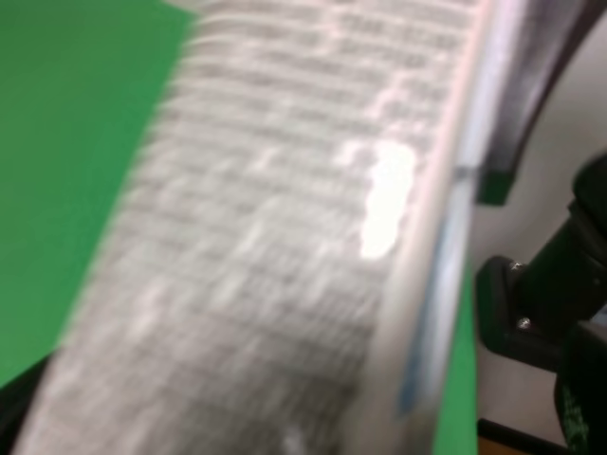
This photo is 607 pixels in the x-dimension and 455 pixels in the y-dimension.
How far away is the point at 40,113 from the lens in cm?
47.0

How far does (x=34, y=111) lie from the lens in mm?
469

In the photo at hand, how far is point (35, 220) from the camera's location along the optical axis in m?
0.406

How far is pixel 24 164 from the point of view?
0.433 meters

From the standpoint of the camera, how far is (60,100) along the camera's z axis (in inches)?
19.07

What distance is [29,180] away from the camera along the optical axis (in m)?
0.426
